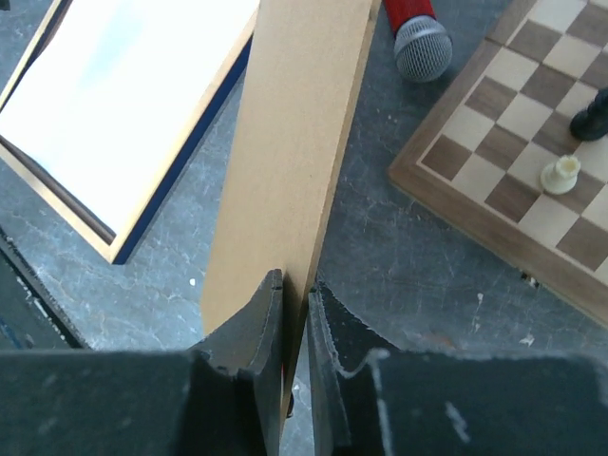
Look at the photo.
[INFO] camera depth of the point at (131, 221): 47 cm
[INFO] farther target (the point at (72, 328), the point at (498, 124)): the point at (72, 328)
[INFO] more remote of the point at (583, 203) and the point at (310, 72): the point at (583, 203)
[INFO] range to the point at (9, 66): 62 cm
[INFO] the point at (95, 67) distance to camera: 55 cm
